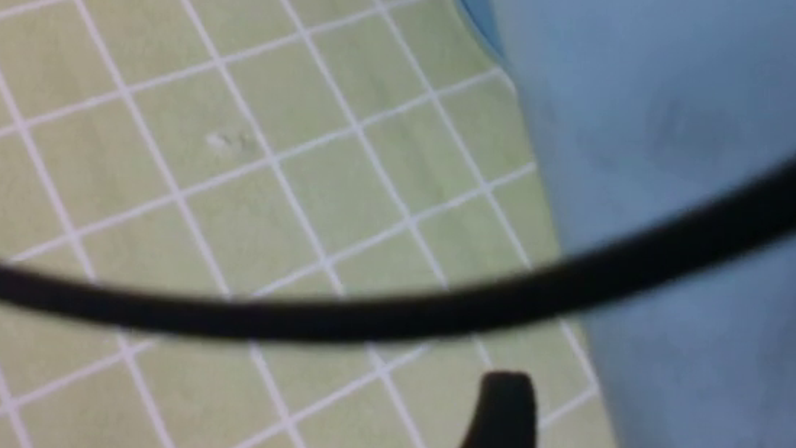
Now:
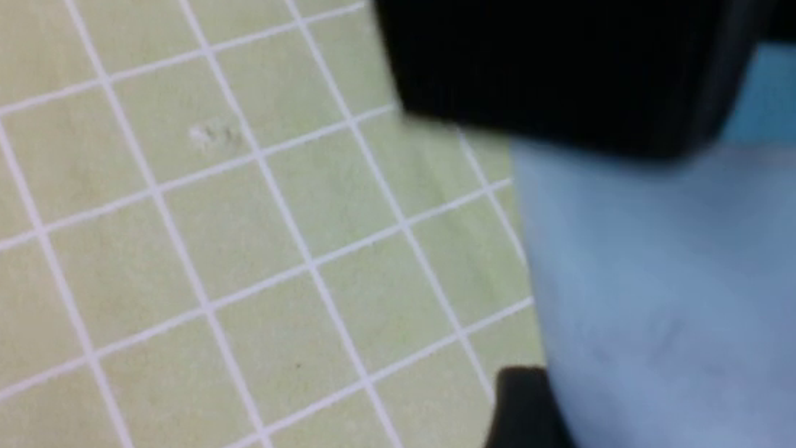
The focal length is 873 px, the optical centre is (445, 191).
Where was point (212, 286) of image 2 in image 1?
[235, 284]
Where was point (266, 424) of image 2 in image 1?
[291, 412]
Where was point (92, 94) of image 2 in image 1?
[113, 105]
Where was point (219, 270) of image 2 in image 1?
[241, 269]
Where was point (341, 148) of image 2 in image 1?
[348, 151]
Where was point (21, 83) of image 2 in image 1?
[44, 96]
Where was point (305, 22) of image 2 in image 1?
[308, 33]
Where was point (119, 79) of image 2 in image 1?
[138, 90]
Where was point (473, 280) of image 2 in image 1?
[475, 272]
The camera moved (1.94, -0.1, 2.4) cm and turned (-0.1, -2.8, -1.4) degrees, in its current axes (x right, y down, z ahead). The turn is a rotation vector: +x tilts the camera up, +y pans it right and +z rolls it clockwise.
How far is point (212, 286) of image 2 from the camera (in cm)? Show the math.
Match in image 1: (235, 284)
Lens distortion: small
Corrected for the turn = (235, 284) rotated by (0.1, 2.8, 1.4) degrees = (278, 277)
Disparity in x = 278 − 212 = 66 px
Pixels from centre = 278 − 445 = -167 px
Depth = (focal length × move right − pixels from centre × move ahead) ÷ disparity = (873 × 1.94 − (-167) × 2.4) ÷ 66 = (1693.62 − (-400.8)) ÷ 66 = 2094.42 ÷ 66 = 31.7 cm
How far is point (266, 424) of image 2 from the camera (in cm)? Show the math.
Match in image 1: (291, 412)
Lens distortion: small
Corrected for the turn = (291, 412) rotated by (0.1, 2.8, 1.4) degrees = (329, 405)
Disparity in x = 329 − 266 = 63 px
Pixels from centre = 329 − 445 = -116 px
Depth = (focal length × move right − pixels from centre × move ahead) ÷ disparity = (873 × 1.94 − (-116) × 2.4) ÷ 63 = (1693.62 − (-278.4)) ÷ 63 = 1972.02 ÷ 63 = 31.3 cm
